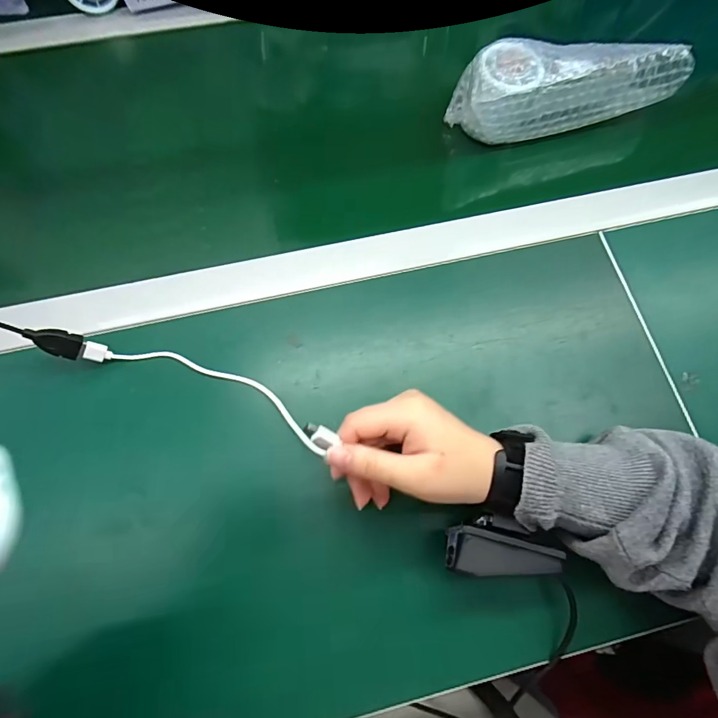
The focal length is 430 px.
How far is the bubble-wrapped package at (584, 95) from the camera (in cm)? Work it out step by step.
Endpoints: (449, 101), (694, 65)
True size ≈ 23.0 cm
Apparent size = √((694 − 449)² + (101 − 65)²) = 248 px
Depth = focal length × true size ÷ apparent size = 430 × 23.0 ÷ 248 = 39.9 cm
